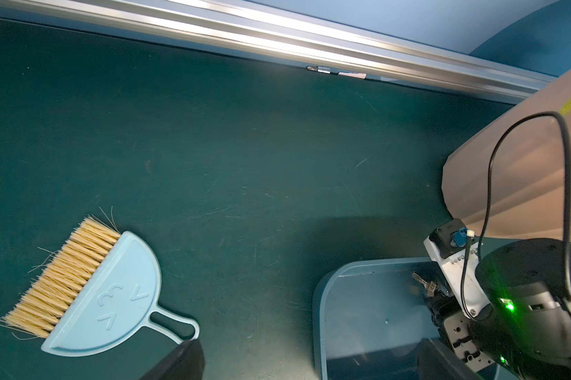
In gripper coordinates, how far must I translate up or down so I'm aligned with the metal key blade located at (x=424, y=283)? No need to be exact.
It's 16 centimeters down.
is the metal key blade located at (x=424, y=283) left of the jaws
no
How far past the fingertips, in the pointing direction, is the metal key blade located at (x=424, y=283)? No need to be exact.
The metal key blade located at (x=424, y=283): 20 centimeters.
